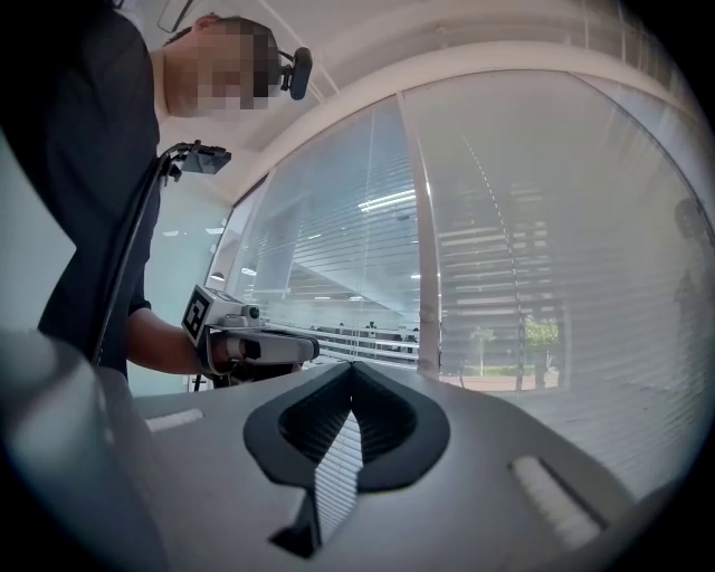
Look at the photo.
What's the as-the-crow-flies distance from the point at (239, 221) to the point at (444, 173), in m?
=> 1.772 m
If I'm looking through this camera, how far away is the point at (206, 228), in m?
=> 1.286 m
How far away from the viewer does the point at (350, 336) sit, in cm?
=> 38.2 cm
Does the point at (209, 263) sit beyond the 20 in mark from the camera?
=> yep
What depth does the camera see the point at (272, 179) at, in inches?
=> 40.4 in
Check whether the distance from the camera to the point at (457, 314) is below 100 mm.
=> nope
